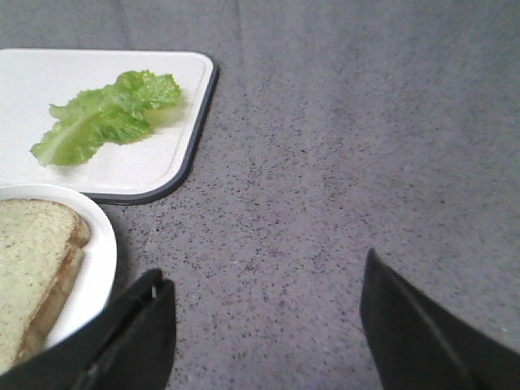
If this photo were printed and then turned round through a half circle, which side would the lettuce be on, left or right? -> Right
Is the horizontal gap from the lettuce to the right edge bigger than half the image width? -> Yes
